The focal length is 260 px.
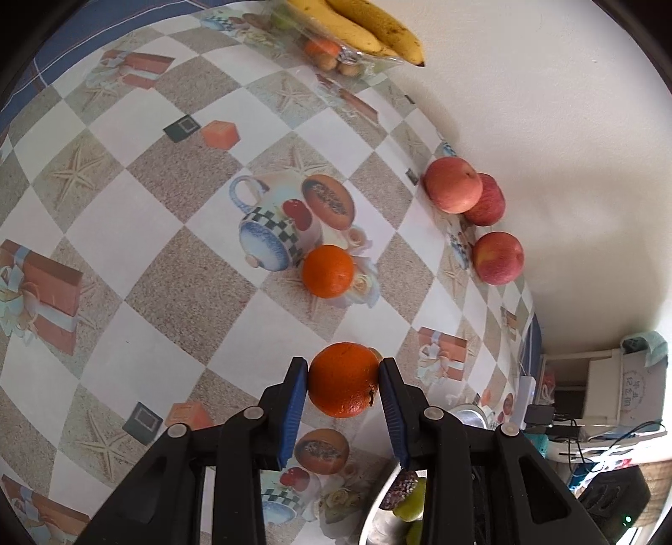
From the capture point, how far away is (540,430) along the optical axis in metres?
0.387

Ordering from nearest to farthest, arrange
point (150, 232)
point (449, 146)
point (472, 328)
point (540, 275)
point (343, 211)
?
point (150, 232), point (343, 211), point (472, 328), point (449, 146), point (540, 275)

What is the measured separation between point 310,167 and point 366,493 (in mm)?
307

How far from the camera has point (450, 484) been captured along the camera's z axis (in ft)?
0.133

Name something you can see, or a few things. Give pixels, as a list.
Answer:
- clear fruit tray (295, 38)

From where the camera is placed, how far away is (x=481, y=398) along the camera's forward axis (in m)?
0.308

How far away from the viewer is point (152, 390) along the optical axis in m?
0.117

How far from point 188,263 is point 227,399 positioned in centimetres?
9.2

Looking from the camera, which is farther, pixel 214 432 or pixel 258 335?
pixel 258 335

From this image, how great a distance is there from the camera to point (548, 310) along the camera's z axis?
1.653ft

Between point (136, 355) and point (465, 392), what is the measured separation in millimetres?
354

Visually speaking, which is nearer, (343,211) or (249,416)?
(249,416)

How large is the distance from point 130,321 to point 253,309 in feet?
0.278

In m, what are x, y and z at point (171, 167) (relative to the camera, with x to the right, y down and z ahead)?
(-0.116, -0.078, 0.147)

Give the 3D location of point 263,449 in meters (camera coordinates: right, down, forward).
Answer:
(-0.021, 0.050, 0.059)

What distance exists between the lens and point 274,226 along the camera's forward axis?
0.607 feet

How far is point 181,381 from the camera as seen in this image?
0.425ft

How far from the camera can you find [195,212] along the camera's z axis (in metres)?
0.155
